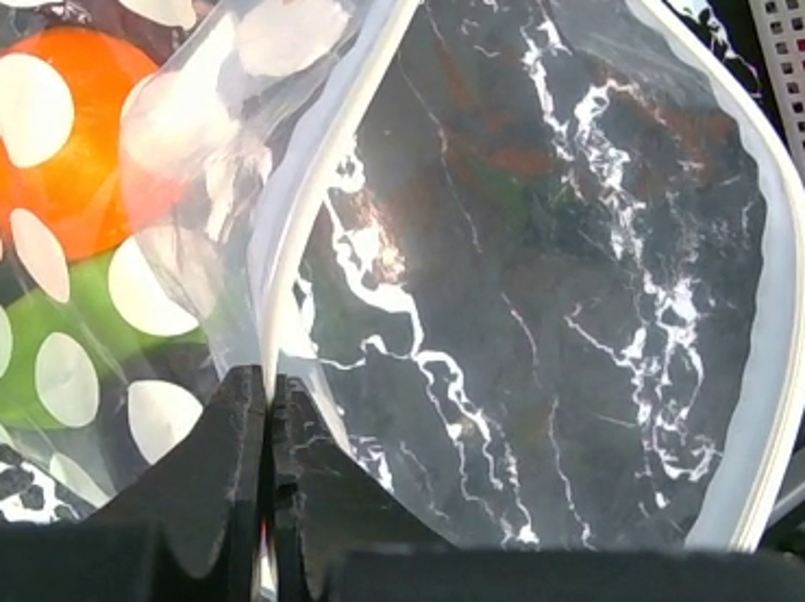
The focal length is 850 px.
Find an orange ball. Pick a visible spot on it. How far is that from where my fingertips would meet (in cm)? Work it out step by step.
Where the fingertips would meet: pixel (270, 391), depth ≈ 14.9 cm
Orange ball: pixel (40, 153), depth ≈ 23.0 cm
Forward = object depth - fingertip depth = 23.0 - 14.9 = 8.1 cm
Right of the fingertips ≈ -6.4 cm
Down from the fingertips ≈ -5.4 cm
Straight-line distance = sqrt(forward^2 + right^2 + down^2) = sqrt(8.1^2 + (-6.4)^2 + (-5.4)^2) = 11.7 cm
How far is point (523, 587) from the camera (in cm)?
3.3
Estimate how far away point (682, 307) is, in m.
0.437
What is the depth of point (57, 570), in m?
0.034
